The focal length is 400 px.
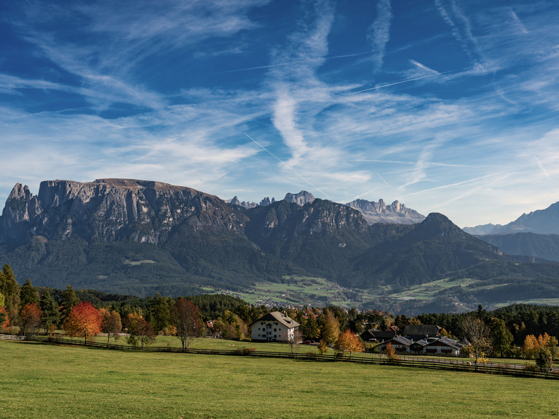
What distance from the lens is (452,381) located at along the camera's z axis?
47577 mm

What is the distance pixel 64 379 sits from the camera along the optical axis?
122 ft

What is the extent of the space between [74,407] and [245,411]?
1116 cm

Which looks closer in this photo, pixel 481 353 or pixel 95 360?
pixel 95 360

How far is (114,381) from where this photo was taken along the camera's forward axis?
37.8m

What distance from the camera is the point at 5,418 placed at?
72.3 ft

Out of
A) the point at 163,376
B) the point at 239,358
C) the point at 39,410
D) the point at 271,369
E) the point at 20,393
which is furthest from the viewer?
the point at 239,358

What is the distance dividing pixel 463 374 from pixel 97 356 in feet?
172

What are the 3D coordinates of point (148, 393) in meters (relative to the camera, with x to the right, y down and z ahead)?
(-10.62, 15.01, 32.16)

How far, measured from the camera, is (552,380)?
52371 millimetres

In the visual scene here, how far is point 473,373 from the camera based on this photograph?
5752cm

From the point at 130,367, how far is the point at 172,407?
2513 centimetres

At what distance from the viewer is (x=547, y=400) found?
35.1m

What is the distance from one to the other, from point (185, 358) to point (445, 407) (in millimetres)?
44272

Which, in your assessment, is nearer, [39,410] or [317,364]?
[39,410]

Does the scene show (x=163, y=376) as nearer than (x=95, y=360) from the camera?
Yes

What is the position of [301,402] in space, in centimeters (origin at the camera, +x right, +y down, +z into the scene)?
(172, 1506, 3075)

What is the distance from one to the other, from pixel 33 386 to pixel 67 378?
235 inches

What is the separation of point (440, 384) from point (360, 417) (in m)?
23.4

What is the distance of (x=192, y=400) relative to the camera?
97.5 feet

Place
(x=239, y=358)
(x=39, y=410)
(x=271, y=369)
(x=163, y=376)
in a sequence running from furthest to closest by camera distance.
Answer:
(x=239, y=358) → (x=271, y=369) → (x=163, y=376) → (x=39, y=410)

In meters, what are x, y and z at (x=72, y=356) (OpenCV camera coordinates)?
(-29.47, 20.95, 56.52)

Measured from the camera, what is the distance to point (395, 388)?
1577 inches
